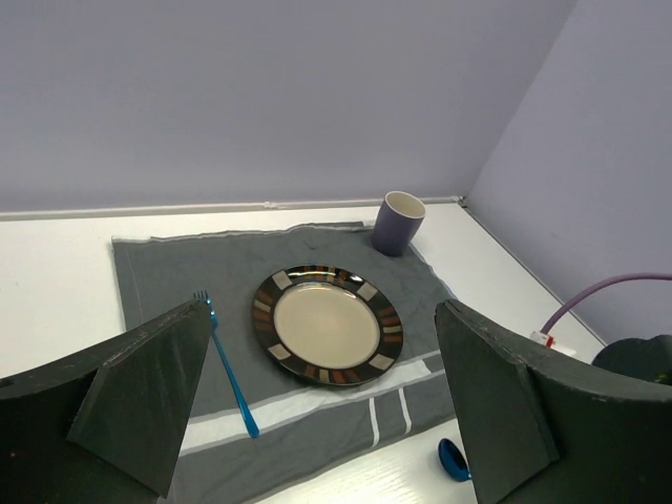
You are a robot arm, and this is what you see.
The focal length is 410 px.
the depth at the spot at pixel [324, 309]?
Maybe 61.9 centimetres.
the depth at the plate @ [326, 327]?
Maybe 59.3 centimetres.
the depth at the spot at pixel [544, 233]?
Maybe 90.9 centimetres.
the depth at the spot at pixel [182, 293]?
Maybe 57.0 centimetres.
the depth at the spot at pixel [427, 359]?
Maybe 60.2 centimetres.
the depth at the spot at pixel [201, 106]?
Maybe 63.2 centimetres.
